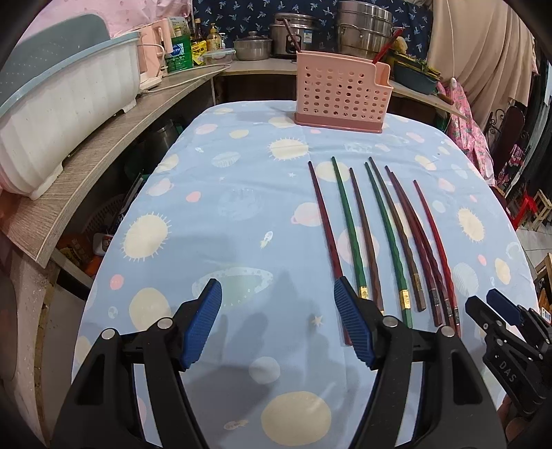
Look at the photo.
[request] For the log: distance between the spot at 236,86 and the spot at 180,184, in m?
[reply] 0.729 m
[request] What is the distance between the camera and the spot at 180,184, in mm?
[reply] 270 mm
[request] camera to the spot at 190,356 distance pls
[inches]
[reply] 2.6 in
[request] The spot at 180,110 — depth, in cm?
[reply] 63.1 cm
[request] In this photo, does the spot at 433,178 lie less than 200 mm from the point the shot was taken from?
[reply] No
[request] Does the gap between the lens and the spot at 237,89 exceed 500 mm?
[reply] Yes
